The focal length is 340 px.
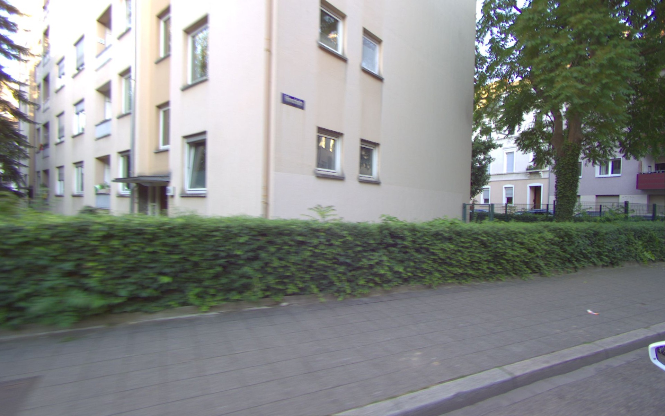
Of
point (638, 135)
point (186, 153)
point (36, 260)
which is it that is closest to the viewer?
point (36, 260)

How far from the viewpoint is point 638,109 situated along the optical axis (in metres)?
12.6

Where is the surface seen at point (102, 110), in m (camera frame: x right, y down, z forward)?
(-10.07, -4.13, 14.73)

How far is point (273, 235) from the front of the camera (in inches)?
188

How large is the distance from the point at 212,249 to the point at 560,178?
43.2ft

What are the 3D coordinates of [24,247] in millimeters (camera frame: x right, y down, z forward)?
(-3204, 361, 3513)

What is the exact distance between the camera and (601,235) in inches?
337

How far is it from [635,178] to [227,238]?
3121cm

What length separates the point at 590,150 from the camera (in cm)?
1569

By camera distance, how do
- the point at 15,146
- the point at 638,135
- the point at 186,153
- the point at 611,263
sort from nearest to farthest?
1. the point at 611,263
2. the point at 186,153
3. the point at 638,135
4. the point at 15,146

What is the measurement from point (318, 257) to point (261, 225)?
0.96 metres

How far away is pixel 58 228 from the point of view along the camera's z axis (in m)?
3.61

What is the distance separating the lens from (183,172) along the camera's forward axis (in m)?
9.36

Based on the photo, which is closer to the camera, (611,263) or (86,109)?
(611,263)

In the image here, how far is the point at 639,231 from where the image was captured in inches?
374

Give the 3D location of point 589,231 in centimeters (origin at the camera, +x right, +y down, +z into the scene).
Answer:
(627, 50, 839)

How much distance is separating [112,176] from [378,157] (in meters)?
10.1

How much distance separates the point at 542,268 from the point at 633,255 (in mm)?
4246

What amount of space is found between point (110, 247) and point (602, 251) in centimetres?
1065

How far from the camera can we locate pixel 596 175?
2793 centimetres

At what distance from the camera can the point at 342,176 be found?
8.44 metres

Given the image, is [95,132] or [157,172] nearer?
[157,172]

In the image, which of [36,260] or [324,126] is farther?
[324,126]
